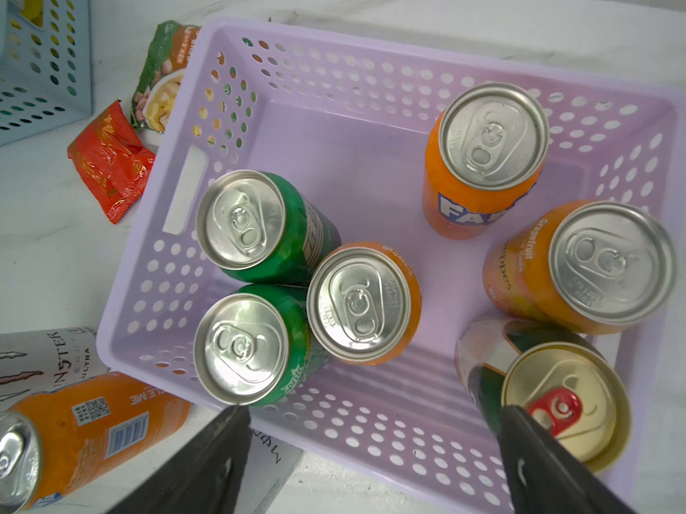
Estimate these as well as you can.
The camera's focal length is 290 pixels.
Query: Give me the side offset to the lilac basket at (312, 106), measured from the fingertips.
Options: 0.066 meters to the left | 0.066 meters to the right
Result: 0.066 meters to the left
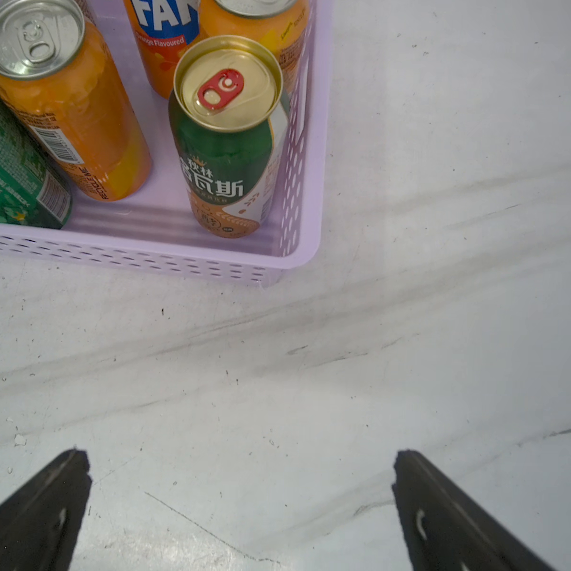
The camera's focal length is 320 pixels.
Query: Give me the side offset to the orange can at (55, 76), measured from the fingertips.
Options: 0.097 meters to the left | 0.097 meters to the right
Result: 0.097 meters to the left
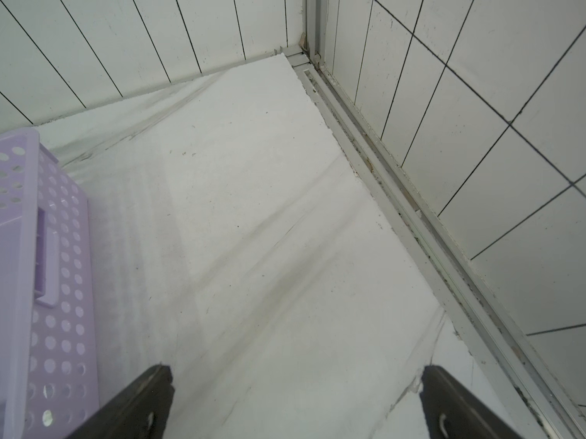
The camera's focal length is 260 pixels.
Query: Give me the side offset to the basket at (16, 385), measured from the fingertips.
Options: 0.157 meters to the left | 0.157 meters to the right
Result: 0.157 meters to the left
